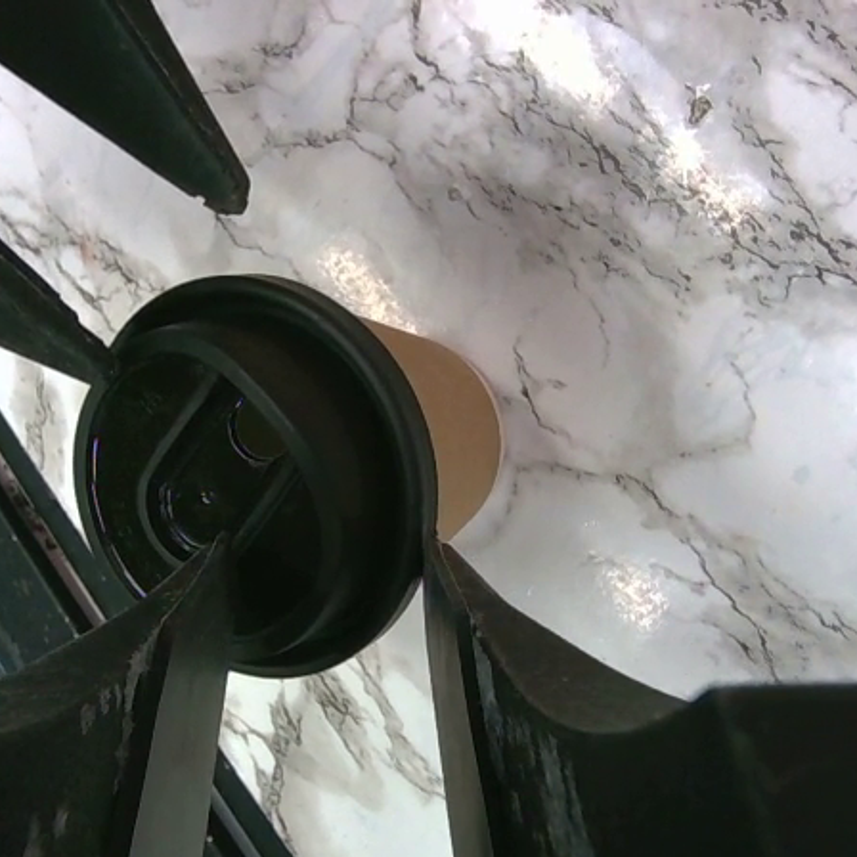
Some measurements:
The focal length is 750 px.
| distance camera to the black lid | 139 mm |
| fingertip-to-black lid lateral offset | 4 mm to the left |
